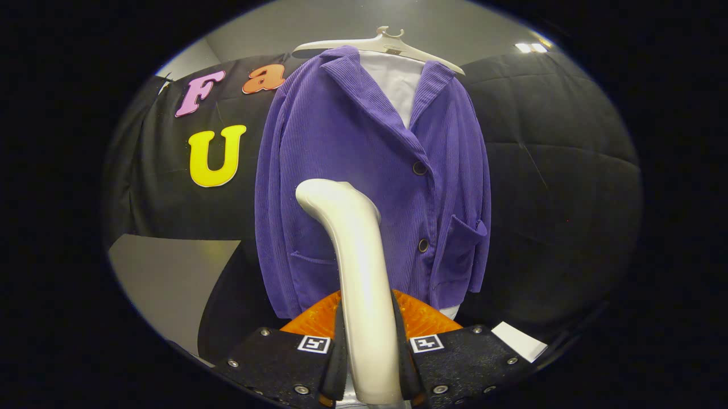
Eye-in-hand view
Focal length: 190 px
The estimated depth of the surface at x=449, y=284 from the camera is 303 mm.
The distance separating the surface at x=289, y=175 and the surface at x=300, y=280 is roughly 164 mm.
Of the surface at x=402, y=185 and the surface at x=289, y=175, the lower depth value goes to the surface at x=289, y=175.
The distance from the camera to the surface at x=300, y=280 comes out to 234 mm.
